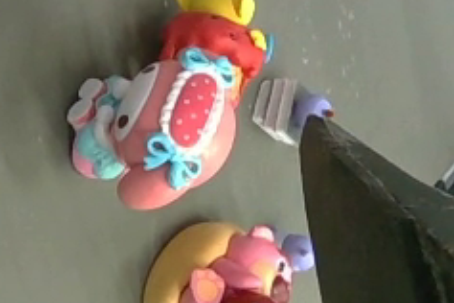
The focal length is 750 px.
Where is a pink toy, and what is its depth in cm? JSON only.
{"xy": [156, 131], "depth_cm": 22.5}
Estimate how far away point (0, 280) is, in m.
0.236
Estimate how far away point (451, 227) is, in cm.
8.9
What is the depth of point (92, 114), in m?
0.252
